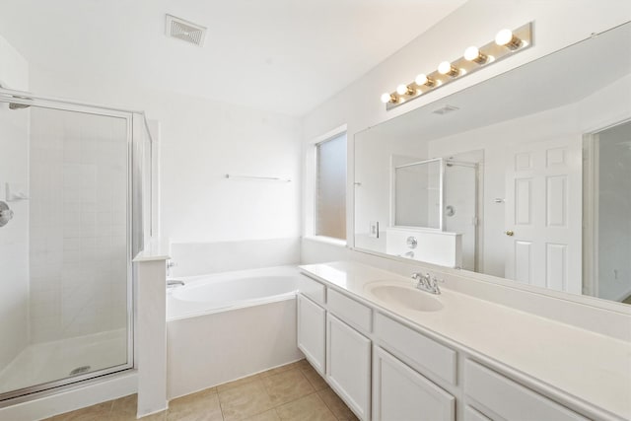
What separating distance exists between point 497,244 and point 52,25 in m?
2.94

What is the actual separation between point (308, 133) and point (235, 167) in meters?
0.96

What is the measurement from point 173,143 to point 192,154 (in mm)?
200

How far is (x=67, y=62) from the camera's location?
2023mm

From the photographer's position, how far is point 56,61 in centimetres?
201

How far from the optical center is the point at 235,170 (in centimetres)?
286

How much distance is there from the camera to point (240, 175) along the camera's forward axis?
288 cm

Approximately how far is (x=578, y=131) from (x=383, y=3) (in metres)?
1.16

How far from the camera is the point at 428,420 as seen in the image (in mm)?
996

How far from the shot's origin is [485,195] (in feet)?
4.44

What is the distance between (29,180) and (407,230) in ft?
9.42

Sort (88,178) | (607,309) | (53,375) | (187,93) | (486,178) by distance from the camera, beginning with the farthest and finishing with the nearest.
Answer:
(187,93)
(88,178)
(53,375)
(486,178)
(607,309)

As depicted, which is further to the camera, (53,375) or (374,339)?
(53,375)

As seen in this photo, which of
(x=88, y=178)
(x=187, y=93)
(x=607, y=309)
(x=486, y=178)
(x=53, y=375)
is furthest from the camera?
(x=187, y=93)

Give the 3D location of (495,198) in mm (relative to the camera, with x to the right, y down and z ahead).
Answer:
(933, -61, 1314)

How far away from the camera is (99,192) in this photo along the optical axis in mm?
2094

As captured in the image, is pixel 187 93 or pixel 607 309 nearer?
pixel 607 309

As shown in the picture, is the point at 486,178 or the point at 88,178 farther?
the point at 88,178

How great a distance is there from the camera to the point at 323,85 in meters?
2.37

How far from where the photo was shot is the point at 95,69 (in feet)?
7.00

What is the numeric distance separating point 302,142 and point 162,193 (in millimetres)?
1679

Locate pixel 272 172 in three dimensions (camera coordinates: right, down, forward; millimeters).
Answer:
(-518, -464, 3062)

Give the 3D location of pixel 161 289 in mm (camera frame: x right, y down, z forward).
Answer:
(-987, 504, 1621)
